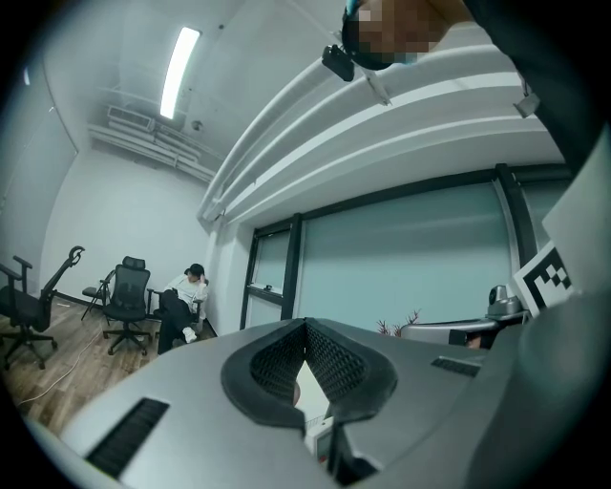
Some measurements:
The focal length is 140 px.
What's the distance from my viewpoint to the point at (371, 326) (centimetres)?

83.3cm

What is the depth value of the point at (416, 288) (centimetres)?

70.5cm

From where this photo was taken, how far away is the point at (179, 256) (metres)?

2.109m

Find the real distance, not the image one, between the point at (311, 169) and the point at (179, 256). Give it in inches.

104.3in

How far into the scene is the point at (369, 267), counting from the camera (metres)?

0.943m

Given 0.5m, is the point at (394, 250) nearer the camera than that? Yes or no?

no

